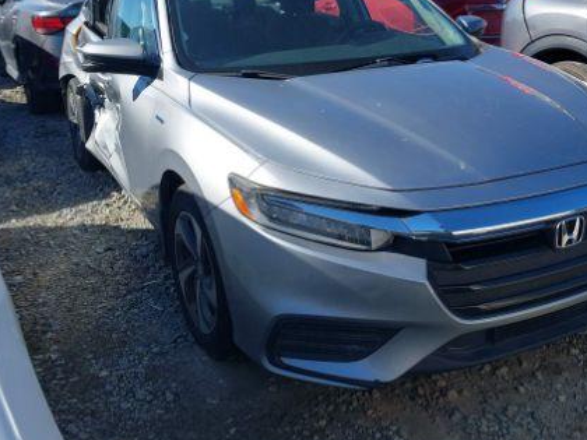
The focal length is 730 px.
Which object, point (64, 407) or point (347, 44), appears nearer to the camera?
point (64, 407)

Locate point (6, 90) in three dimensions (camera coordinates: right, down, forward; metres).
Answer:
(-3.60, -1.64, 9.46)

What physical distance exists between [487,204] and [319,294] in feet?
1.99

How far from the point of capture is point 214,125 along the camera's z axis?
2824 millimetres

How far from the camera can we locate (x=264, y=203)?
246 cm

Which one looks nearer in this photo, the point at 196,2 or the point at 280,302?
the point at 280,302

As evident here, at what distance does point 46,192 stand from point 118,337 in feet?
7.87

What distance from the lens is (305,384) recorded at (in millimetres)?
2906

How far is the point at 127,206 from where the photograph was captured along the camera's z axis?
4.97 metres

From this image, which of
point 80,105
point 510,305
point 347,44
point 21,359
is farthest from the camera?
point 80,105

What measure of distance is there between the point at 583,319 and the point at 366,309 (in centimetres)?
84

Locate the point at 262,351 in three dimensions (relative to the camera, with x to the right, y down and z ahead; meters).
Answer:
(-0.10, 0.44, 2.52)

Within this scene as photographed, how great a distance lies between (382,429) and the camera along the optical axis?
265 cm

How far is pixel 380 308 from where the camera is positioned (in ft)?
7.56

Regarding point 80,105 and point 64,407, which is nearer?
point 64,407

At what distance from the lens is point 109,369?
317 centimetres

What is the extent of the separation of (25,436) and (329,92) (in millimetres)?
1928

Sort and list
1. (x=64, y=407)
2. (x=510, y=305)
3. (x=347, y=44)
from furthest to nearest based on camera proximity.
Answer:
(x=347, y=44)
(x=64, y=407)
(x=510, y=305)

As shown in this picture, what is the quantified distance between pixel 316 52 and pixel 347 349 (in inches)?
62.3

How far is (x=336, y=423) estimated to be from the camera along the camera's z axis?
8.85 feet

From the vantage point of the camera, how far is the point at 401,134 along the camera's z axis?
2.60 metres

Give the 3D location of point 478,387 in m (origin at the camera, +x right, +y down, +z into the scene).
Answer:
(0.72, 0.65, 2.82)

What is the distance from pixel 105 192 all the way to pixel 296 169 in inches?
125
